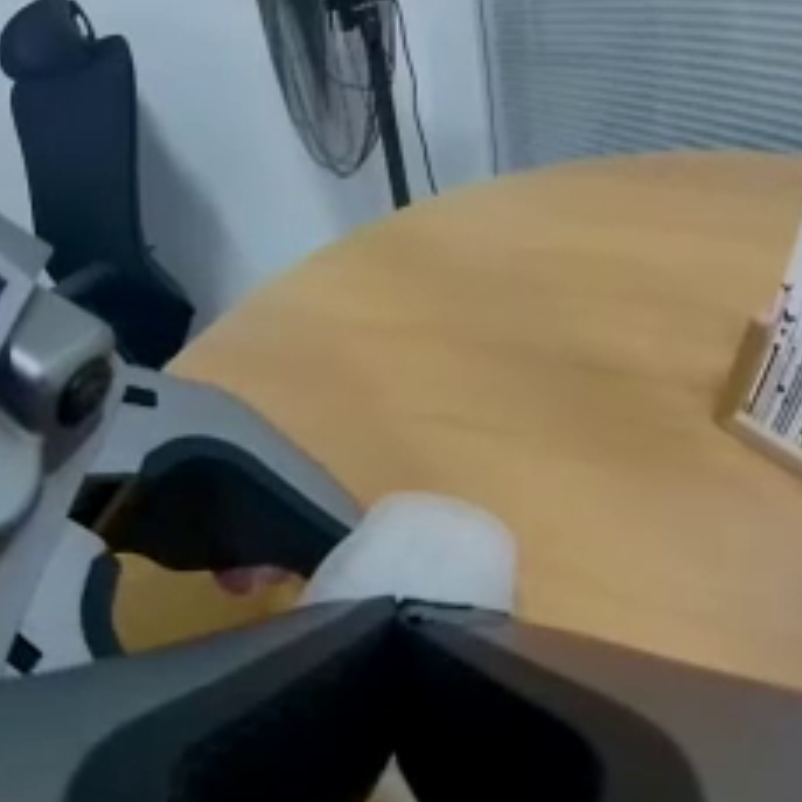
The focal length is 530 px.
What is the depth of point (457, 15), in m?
1.244
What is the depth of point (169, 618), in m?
0.213
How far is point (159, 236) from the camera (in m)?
1.437
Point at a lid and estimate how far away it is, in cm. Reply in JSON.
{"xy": [425, 558], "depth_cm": 14.0}
